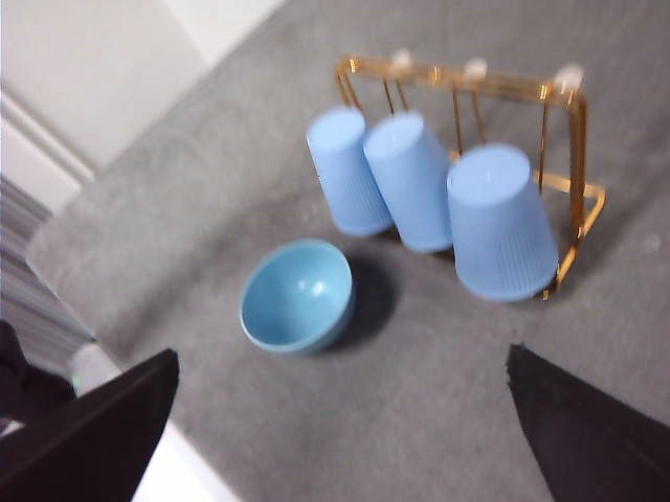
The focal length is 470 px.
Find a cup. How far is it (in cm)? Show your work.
Location: (336, 135)
Edge pixels: (329, 108), (364, 236)
Size in pixels = √((364 − 329)² + (236 − 108)²) = 133 px
Actual size ≈ 13.1 cm
Distance from the camera = focal length × actual size / size in pixels = 470 × 13.1 / 133 = 46.3 cm
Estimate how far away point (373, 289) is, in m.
0.495
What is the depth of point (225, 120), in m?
0.803
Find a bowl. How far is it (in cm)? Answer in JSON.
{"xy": [296, 305], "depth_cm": 51.1}
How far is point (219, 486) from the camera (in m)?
0.439
